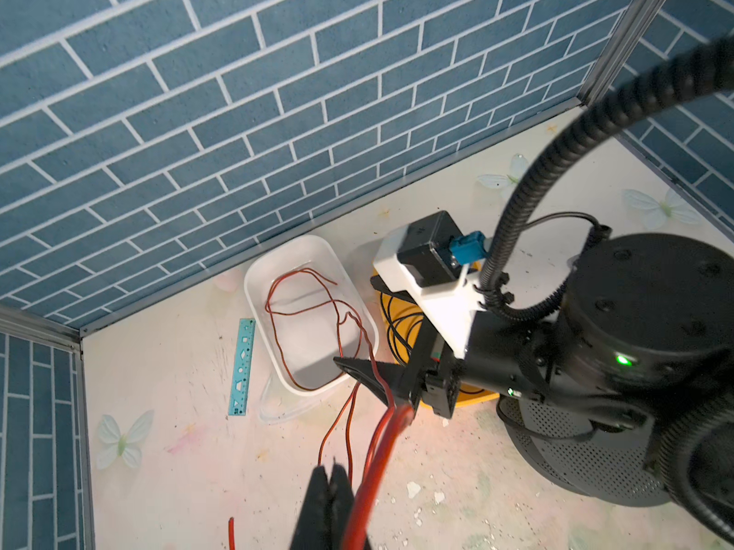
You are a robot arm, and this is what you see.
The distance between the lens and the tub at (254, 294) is 0.542m.
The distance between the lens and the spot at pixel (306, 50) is 0.408m.
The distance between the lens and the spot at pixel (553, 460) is 0.392m.
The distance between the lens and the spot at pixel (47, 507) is 0.401m.
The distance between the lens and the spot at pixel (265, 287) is 0.572m.
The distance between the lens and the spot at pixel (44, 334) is 0.504m.
